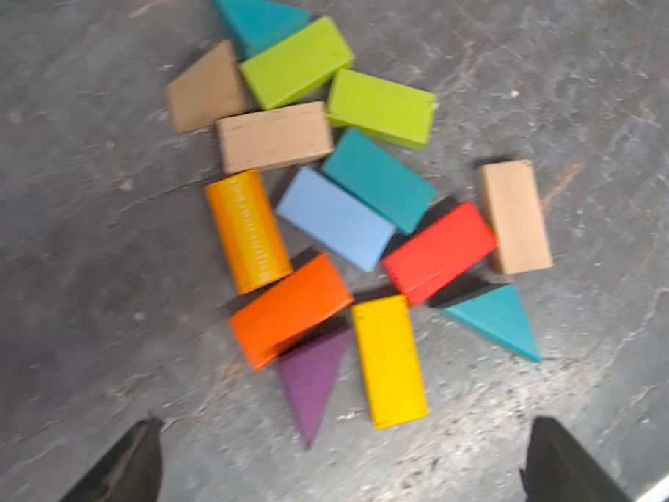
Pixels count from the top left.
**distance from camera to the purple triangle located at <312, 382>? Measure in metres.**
0.238 m

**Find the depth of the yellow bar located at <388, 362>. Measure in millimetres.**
256 mm

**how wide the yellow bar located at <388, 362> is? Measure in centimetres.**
3.0 cm

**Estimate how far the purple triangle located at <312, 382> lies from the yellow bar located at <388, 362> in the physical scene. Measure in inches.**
1.7 in

